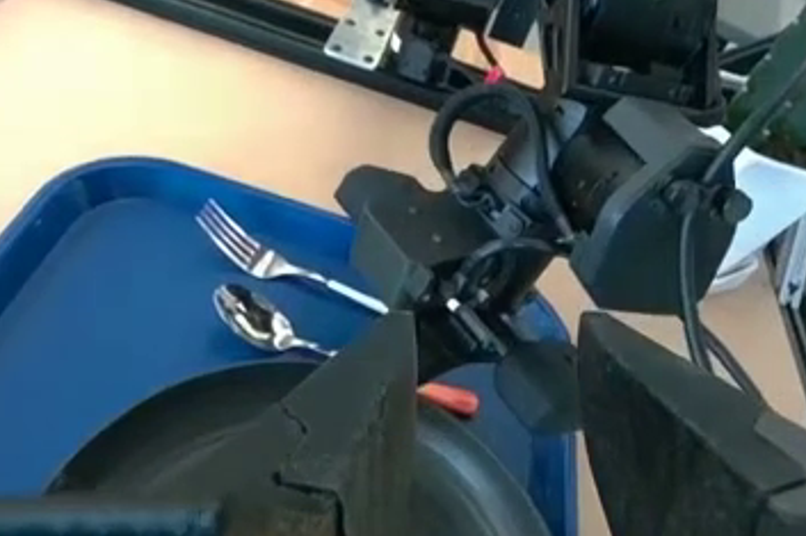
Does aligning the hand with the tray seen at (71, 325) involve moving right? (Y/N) N
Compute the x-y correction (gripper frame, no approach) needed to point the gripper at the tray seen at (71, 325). left: 237 millimeters / down: 167 millimeters
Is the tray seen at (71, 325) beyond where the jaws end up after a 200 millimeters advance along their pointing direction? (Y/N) Y
